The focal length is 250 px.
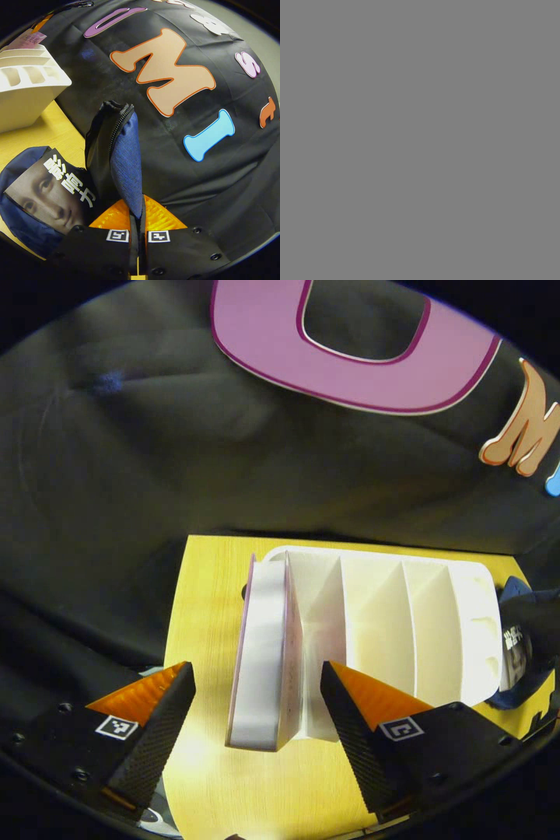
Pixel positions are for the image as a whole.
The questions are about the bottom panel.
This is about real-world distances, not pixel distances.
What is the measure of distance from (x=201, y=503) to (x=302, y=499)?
0.535ft

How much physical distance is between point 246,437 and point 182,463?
95 millimetres

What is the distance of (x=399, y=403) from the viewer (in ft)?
0.688

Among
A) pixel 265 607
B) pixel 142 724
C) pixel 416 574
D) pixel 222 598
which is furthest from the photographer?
pixel 222 598

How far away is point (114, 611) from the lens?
407 mm

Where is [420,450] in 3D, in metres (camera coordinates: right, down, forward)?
(0.207, -0.178, 0.284)

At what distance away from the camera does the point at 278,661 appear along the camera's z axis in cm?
14.4

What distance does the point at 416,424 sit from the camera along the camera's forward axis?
0.244 metres

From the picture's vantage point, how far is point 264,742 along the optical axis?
0.105 m

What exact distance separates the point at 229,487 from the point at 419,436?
0.953ft

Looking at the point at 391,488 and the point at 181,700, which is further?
the point at 391,488

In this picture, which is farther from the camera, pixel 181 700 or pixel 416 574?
pixel 416 574

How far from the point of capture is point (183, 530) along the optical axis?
1.411ft

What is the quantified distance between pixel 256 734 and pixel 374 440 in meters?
0.364

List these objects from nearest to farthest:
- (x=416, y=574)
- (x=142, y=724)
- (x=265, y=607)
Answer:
(x=142, y=724), (x=265, y=607), (x=416, y=574)

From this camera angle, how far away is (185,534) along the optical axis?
44.4 centimetres

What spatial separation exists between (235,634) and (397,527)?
0.387 metres

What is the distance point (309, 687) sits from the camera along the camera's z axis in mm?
327

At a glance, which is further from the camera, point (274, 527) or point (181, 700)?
point (274, 527)

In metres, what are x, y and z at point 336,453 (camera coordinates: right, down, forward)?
(0.078, -0.162, 0.300)

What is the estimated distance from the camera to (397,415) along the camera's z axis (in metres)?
0.229

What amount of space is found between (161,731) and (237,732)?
0.058 metres

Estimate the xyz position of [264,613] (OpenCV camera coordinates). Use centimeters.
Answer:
(-1.1, 4.3, 17.1)
